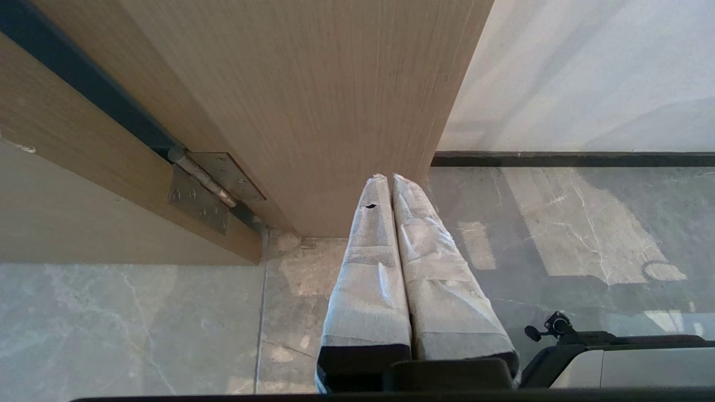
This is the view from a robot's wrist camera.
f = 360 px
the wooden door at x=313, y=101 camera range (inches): 10
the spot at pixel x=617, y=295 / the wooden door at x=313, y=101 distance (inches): 27
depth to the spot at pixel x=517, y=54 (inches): 17
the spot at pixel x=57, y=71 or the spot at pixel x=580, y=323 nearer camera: spot at pixel x=57, y=71
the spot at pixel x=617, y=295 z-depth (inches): 26
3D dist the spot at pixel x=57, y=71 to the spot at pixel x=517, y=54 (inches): 18
